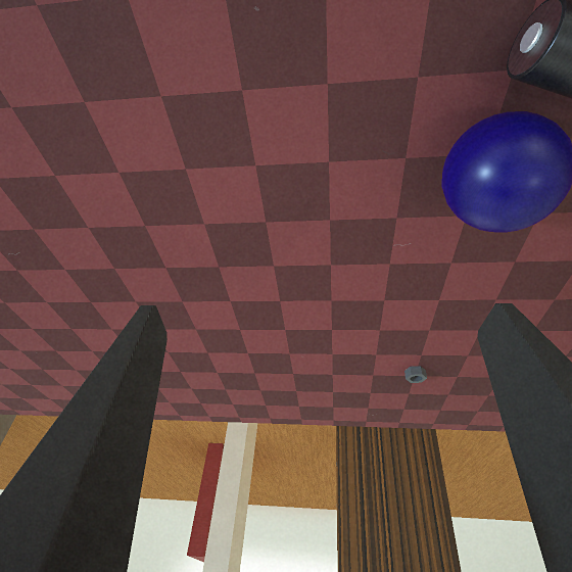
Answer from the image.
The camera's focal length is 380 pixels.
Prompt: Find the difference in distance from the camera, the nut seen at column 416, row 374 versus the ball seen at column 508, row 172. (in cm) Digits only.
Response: 15.5

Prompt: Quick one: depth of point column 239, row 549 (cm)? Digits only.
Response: 131.8

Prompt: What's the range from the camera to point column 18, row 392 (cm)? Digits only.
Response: 36.6

